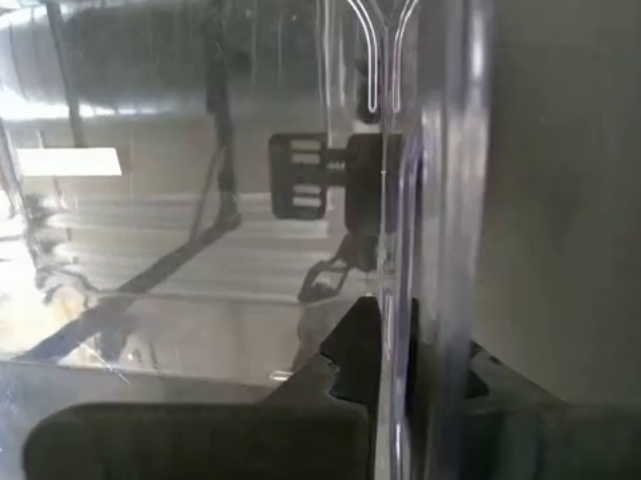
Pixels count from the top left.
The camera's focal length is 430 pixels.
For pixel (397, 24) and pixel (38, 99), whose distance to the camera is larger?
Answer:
pixel (38, 99)
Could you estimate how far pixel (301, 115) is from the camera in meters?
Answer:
roughly 0.140 m
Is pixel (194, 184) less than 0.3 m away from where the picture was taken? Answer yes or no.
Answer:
yes
